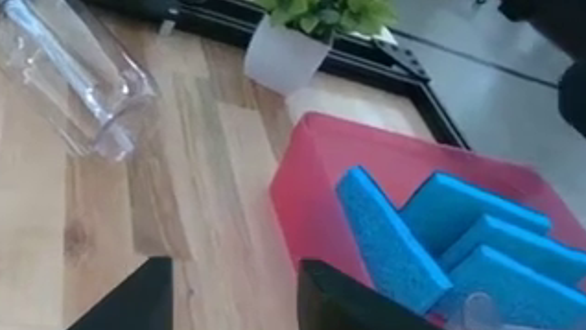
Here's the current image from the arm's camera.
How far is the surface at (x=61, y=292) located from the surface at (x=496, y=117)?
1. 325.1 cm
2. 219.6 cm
1
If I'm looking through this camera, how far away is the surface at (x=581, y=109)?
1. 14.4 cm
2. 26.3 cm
2
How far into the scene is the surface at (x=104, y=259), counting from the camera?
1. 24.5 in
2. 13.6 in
2
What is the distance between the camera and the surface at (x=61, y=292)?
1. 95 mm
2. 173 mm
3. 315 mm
3
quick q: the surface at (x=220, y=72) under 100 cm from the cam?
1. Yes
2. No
1
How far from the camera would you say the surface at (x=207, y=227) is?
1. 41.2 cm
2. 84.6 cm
1
